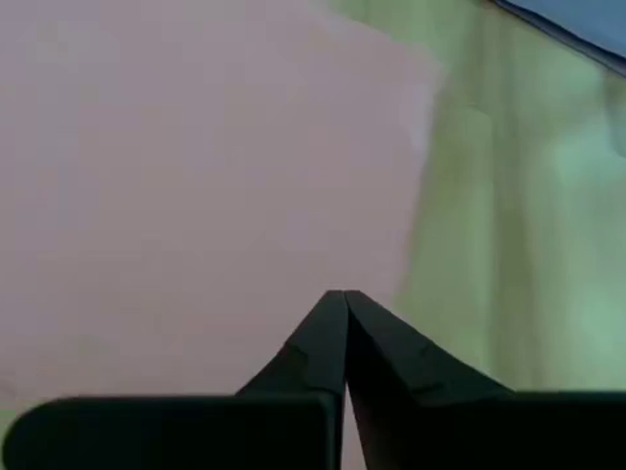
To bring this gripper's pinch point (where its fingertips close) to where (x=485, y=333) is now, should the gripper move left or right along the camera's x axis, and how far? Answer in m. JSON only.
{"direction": "right", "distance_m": 0.066}

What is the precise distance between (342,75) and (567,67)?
18.4 cm

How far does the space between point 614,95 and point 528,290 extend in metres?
0.195

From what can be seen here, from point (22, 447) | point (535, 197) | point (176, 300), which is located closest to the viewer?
point (22, 447)

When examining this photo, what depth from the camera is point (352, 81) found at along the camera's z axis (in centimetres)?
22.3

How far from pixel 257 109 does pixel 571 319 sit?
0.180 meters

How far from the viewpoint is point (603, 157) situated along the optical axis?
0.265 meters

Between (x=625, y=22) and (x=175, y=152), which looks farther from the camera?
(x=625, y=22)

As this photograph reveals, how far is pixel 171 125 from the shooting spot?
0.584 ft

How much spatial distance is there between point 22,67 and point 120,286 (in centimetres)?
10.1

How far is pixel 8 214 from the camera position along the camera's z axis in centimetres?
14.4

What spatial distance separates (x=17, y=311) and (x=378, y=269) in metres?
0.132

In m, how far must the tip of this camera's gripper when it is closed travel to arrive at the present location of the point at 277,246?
0.067

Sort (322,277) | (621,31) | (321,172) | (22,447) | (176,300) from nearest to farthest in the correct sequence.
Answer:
1. (22,447)
2. (176,300)
3. (322,277)
4. (321,172)
5. (621,31)

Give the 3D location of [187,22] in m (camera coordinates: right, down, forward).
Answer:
(-0.061, -0.103, 0.204)

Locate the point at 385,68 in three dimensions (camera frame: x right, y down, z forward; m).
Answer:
(0.040, -0.092, 0.236)

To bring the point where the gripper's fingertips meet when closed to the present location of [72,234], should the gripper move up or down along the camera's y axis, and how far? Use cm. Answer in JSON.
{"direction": "up", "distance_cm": 2.1}

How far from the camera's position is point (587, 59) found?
1.019ft

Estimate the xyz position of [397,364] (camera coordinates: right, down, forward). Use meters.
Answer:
(0.013, 0.021, 0.068)

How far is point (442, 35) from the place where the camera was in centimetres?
26.6

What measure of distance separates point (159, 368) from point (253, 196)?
0.076 metres

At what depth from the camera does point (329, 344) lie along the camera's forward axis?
75 millimetres

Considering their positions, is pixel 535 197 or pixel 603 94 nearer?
pixel 535 197

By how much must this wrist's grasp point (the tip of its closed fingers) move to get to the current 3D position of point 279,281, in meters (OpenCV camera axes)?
(-0.023, -0.002, 0.055)

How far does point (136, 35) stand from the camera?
192 mm

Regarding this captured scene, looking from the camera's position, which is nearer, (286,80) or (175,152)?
(175,152)

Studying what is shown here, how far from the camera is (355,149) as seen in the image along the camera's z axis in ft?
0.670
